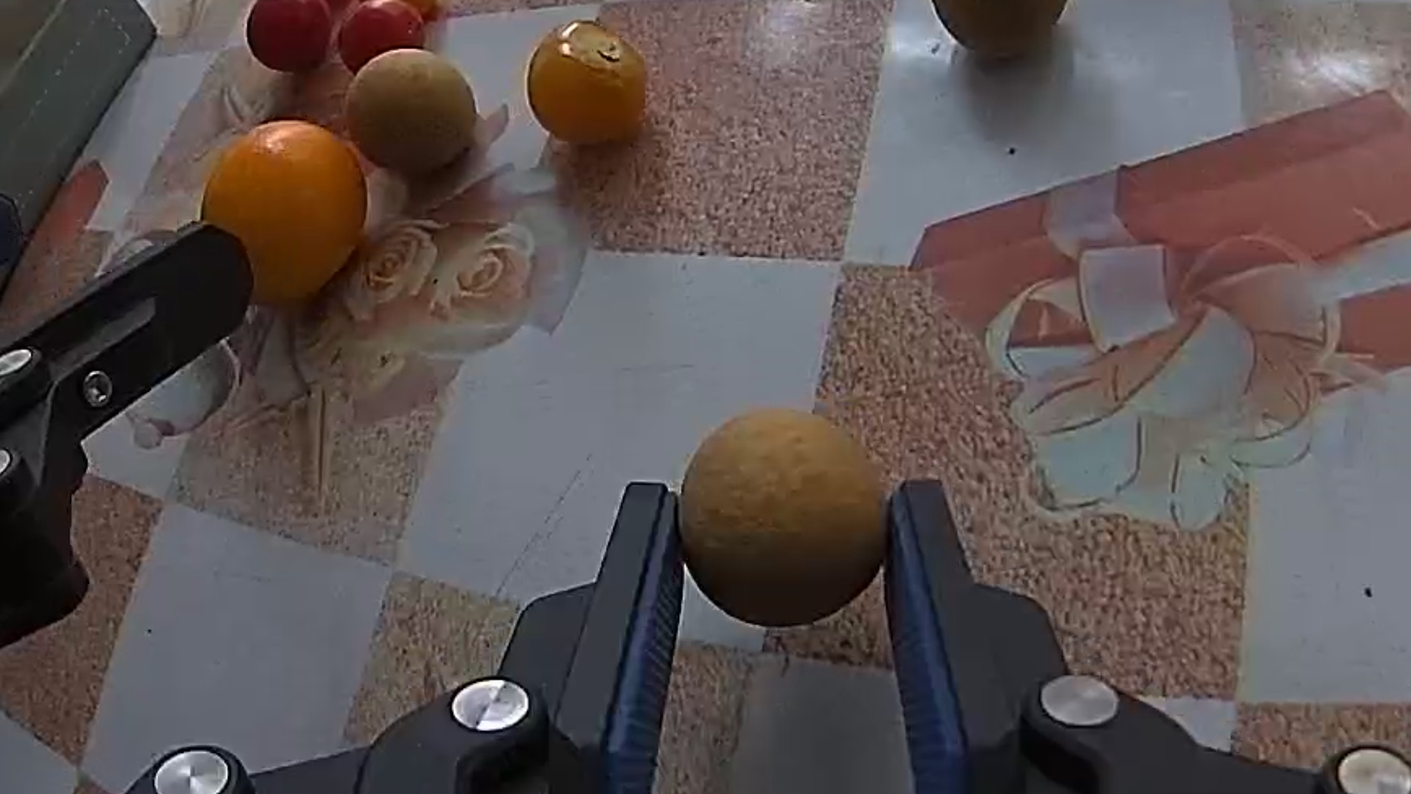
Q: How wide is the dull yellow-brown fruit at (779, 506), for grasping purposes?
A. 3.8 cm
B. 2.3 cm
A: B. 2.3 cm
Q: How far back from the lens is the orange at (291, 191)?
A. 8.2 cm
B. 78.4 cm
C. 36.9 cm
D. 17.4 cm
A: D. 17.4 cm
